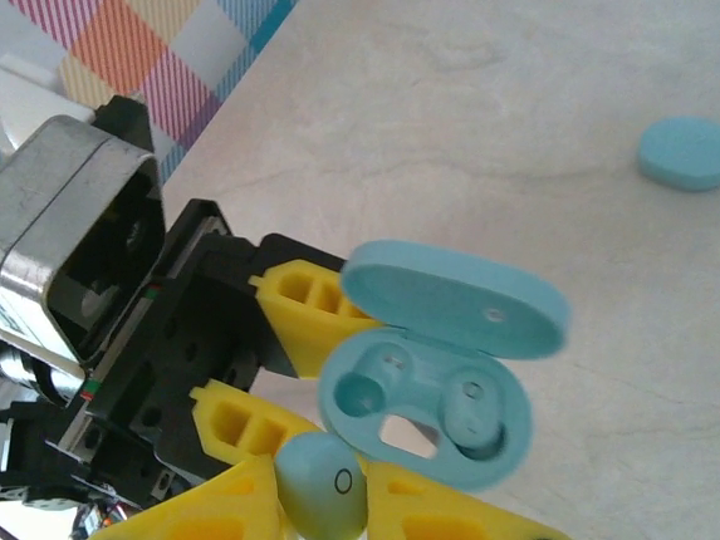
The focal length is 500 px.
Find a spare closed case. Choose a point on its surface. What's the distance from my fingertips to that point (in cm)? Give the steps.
Where the fingertips would meet: at (323, 489), depth ≈ 9.3 cm
Spare closed case: at (682, 152), depth ≈ 32.9 cm
Forward = object depth - fingertip depth = 32.9 - 9.3 = 23.6 cm
Right of the fingertips ≈ 24.5 cm
Down from the fingertips ≈ -13.6 cm
Total distance = √(forward² + right² + down²) = √(23.6² + 24.5² + (-13.6)²) = 36.6 cm
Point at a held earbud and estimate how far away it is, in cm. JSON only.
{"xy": [324, 505], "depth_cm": 8.2}
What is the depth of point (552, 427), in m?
0.33
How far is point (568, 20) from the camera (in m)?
0.43
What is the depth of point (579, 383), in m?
0.33
